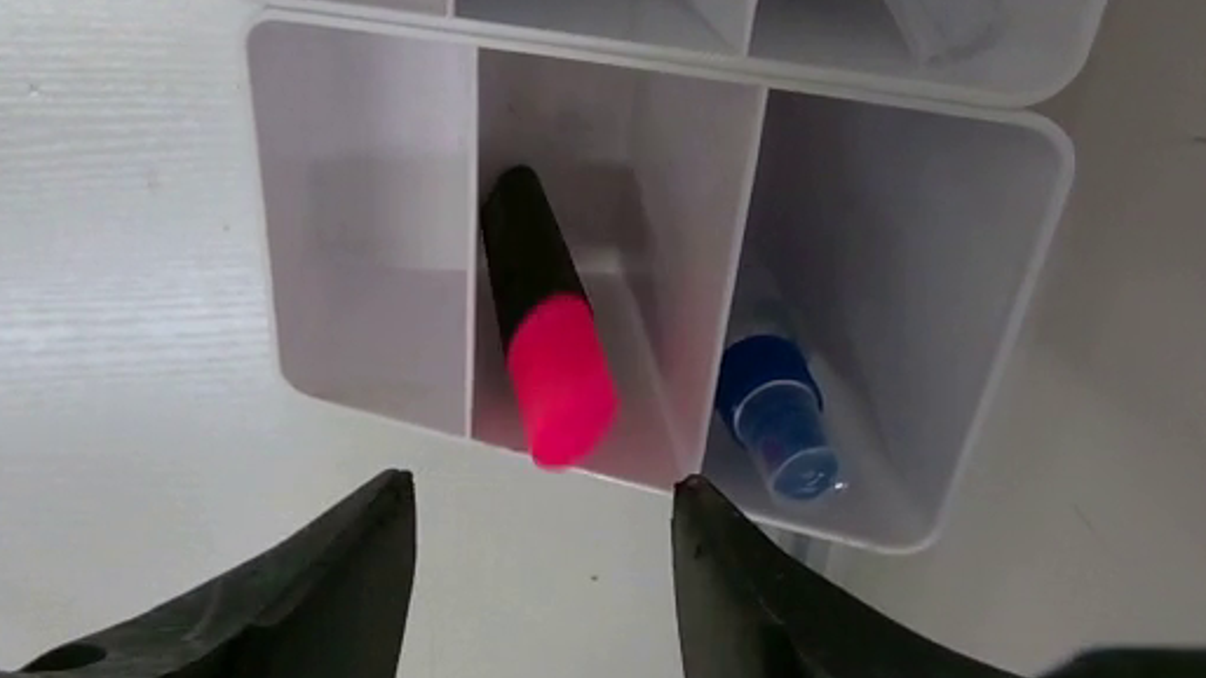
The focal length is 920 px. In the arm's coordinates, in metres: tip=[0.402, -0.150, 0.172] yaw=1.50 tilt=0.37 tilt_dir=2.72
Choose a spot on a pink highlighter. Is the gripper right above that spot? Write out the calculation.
Pink highlighter: at (547, 331)
Spot straight below the gripper: (516, 326)
Error right in the picture: about 0.006 m
Error up in the picture: about 0.000 m
Picture right, in the arm's axes = (cos(yaw), sin(yaw)) = (cos(1.50), sin(1.50)) = (0.071, 0.997)
Picture up, in the arm's axes = (-sin(yaw), cos(yaw)) = (-0.997, 0.071)
Move = error right * picture right + error up * picture up = 0.006 * (0.071, 0.997) + 0.000 * (-0.997, 0.071) = (0.000, 0.006) m
Goal = tip + move = (0.402, -0.150) + (0.000, 0.006) = (0.402, -0.144) m
Length of the move = sqrt(0.000^2 + 0.006^2) = 0.006 m
Lined up (within 0.02 m)? 0.006 < 0.02, so yes
